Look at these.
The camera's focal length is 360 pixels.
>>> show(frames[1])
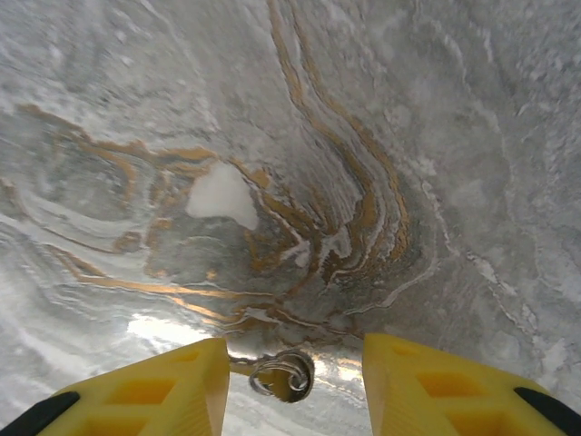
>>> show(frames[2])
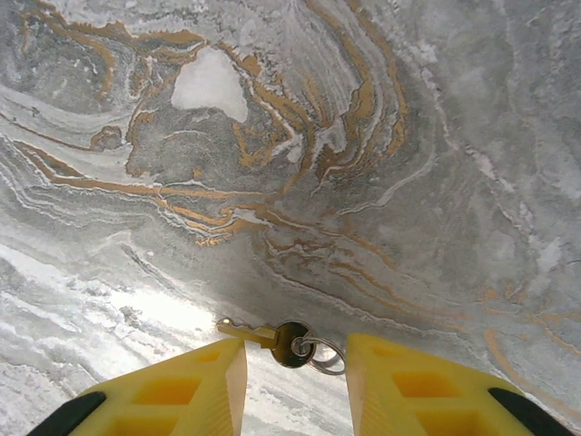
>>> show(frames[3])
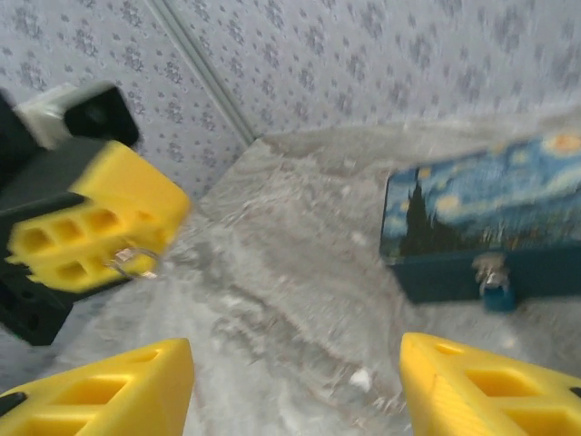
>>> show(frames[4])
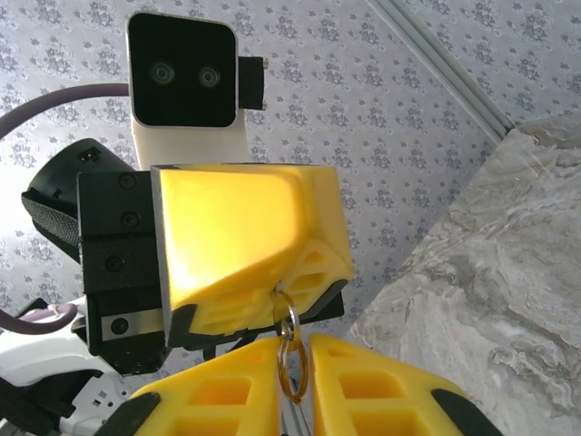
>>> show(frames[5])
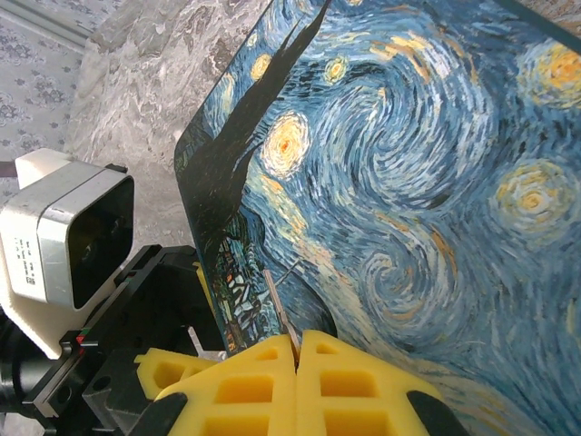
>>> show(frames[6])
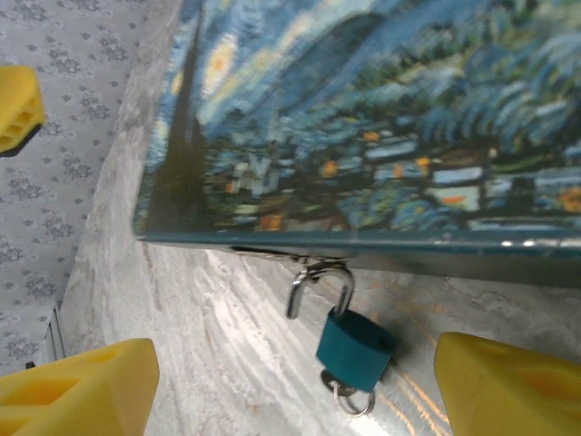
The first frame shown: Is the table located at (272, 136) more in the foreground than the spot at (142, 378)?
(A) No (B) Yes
A
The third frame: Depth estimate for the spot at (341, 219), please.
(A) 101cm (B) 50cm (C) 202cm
B
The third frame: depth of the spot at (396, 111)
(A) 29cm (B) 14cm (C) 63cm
C
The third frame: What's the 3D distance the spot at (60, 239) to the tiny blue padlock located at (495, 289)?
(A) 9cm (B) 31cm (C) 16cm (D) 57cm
B
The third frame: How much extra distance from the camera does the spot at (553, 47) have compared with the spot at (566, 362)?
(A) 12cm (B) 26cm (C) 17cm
C
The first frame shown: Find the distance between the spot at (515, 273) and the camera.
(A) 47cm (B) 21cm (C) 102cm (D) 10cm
D
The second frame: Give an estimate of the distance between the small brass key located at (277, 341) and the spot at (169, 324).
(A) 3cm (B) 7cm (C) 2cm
A
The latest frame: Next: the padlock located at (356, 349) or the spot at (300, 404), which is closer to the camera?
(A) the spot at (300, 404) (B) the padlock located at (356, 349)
B
